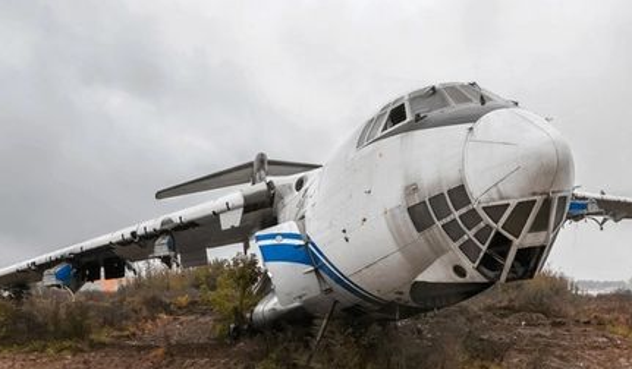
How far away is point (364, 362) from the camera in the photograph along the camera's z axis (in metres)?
10.0

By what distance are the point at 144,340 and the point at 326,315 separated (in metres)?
8.90

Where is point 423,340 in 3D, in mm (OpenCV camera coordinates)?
(2073, 3037, 12352)

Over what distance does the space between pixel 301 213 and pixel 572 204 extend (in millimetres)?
6884

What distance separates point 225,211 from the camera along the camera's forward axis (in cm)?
1309

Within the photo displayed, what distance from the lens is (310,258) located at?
32.7 feet

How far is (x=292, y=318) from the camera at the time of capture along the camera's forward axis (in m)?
12.1

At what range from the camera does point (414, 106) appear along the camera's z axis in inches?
336

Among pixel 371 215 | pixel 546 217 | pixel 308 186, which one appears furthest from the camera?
pixel 308 186

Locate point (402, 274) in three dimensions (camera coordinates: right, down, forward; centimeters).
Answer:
(114, 119, 839)

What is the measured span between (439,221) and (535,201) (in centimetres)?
119

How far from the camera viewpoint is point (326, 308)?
10.6 m

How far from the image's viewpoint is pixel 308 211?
1036cm

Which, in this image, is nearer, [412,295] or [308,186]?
[412,295]

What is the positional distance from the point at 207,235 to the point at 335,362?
21.7 feet

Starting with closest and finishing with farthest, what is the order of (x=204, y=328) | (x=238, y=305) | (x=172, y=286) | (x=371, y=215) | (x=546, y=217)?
(x=546, y=217) → (x=371, y=215) → (x=238, y=305) → (x=204, y=328) → (x=172, y=286)

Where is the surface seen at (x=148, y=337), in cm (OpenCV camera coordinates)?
(-502, 460, 1865)

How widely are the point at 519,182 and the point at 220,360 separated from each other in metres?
7.75

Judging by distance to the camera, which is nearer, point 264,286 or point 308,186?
point 308,186

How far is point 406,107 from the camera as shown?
338 inches

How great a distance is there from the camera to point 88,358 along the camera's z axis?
1401 cm

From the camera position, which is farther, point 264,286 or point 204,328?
point 204,328

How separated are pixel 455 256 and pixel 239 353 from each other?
21.7 ft
